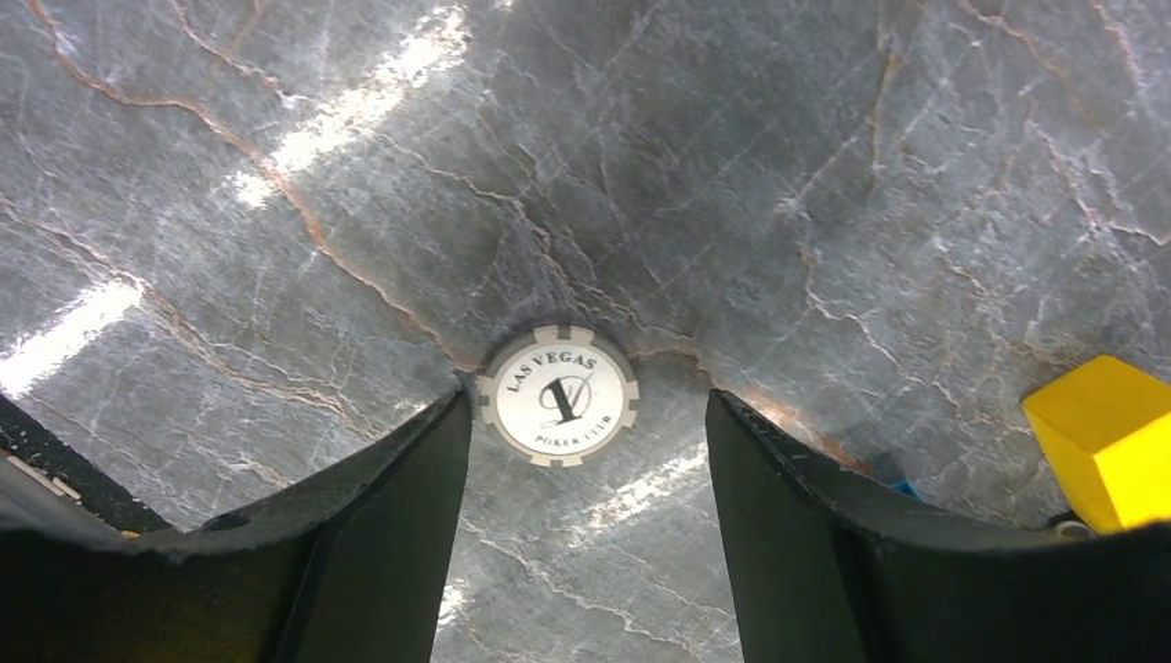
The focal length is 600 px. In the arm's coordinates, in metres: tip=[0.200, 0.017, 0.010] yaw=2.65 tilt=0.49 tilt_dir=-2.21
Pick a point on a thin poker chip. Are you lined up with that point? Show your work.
Thin poker chip: at (558, 386)
Where the gripper would land: (586, 404)
Error right in the image ≈ -0.006 m
Error up in the image ≈ 0.006 m
Image right, in the arm's axes = (cos(yaw), sin(yaw)) = (cos(2.65), sin(2.65)) = (-0.882, 0.472)
Image up, in the arm's axes = (-sin(yaw), cos(yaw)) = (-0.472, -0.882)
Move = error right × image right + error up × image up = -0.006 × (-0.882, 0.472) + 0.006 × (-0.472, -0.882) = (0.002, -0.008) m
Target = tip + move = (0.200, 0.017) + (0.002, -0.008) = (0.202, 0.009) m
Length of the move = √(0.002² + (-0.008)²) = 0.008 m
Lined up (within 0.02 m)? 0.008 < 0.02, so yes
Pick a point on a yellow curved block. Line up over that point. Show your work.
Yellow curved block: at (1099, 413)
Where the gripper would land: (586, 404)
Error right in the image ≈ 0.128 m
Error up in the image ≈ -0.001 m
Image right, in the arm's axes = (cos(yaw), sin(yaw)) = (cos(2.65), sin(2.65)) = (-0.882, 0.472)
Image up, in the arm's axes = (-sin(yaw), cos(yaw)) = (-0.472, -0.882)
Move = error right × image right + error up × image up = 0.128 × (-0.882, 0.472) + (-0.001) × (-0.472, -0.882) = (-0.112, 0.061) m
Target = tip + move = (0.200, 0.017) + (-0.112, 0.061) = (0.088, 0.078) m
Length of the move = √((-0.112)² + 0.061²) = 0.128 m
Lined up to begin with (within 0.02 m)? 0.128 ≥ 0.02, so no
